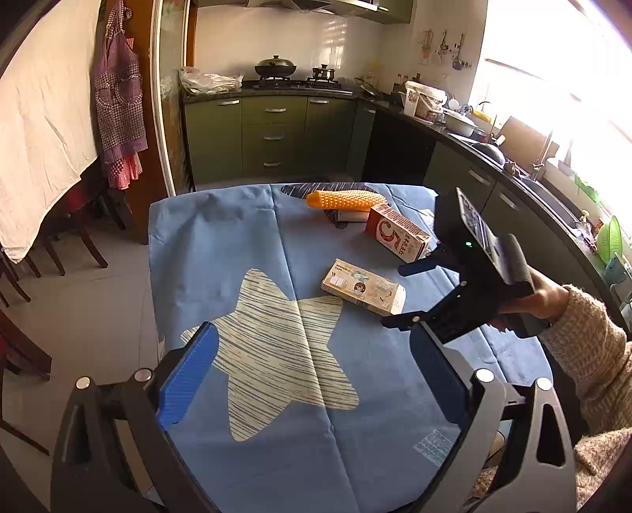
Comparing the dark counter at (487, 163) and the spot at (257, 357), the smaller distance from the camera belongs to the spot at (257, 357).
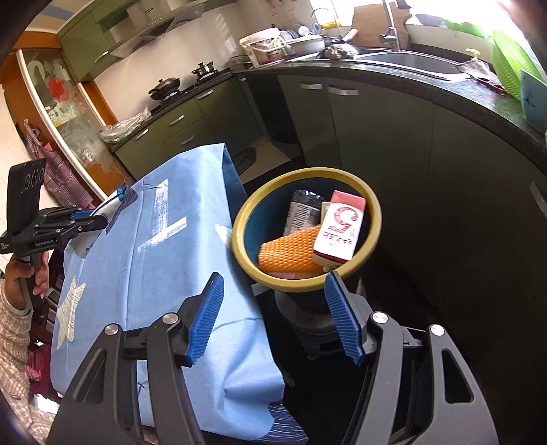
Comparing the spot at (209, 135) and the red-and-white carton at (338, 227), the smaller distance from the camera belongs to the red-and-white carton at (338, 227).
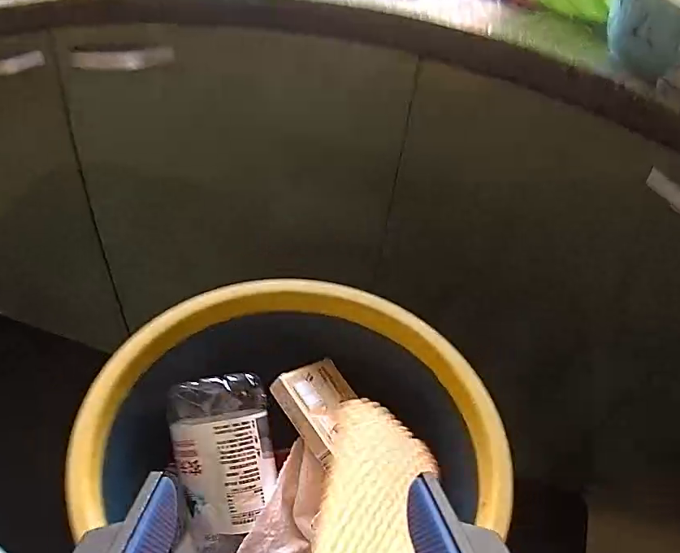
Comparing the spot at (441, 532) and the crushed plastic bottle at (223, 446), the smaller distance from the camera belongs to the spot at (441, 532).
